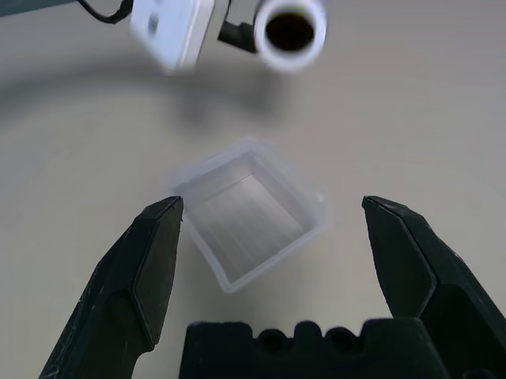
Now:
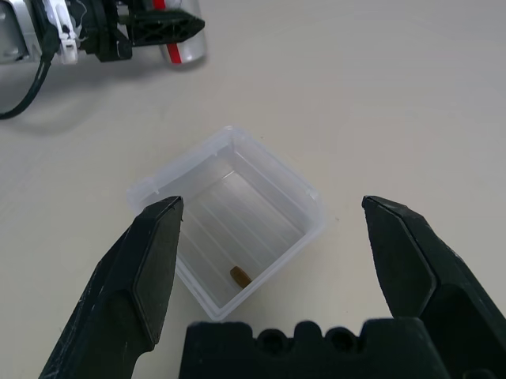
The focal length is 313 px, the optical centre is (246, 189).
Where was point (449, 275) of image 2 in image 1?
on the gripper
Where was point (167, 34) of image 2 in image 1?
moved
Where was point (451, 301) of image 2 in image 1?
on the gripper
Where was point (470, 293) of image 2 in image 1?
on the gripper
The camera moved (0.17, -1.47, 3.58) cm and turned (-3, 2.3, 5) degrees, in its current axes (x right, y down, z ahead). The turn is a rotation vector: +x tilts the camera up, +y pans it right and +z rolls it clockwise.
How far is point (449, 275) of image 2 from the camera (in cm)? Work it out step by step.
Same point in image 1: it moves with the camera, so can't triangulate
Estimated depth ≈ 7.7 cm
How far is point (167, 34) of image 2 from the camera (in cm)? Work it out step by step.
Same point in image 1: it moved, so can't triangulate
Estimated depth ≈ 29.4 cm
